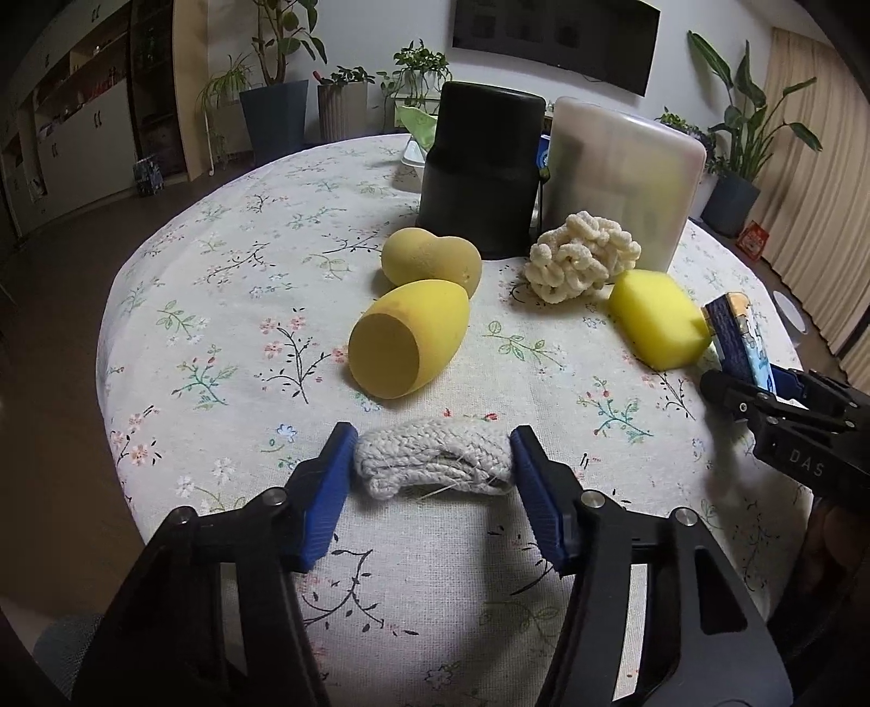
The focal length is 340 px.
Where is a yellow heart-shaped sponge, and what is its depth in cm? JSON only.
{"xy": [430, 264], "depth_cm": 15.7}
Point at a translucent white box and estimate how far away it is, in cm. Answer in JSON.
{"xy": [620, 180], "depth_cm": 16.3}
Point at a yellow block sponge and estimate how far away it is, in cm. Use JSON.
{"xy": [658, 318], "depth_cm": 15.5}
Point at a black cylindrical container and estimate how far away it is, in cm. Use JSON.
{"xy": [484, 169], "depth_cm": 18.0}
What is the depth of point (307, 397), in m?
0.14
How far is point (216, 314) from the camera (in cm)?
16.4
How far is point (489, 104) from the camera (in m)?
0.15
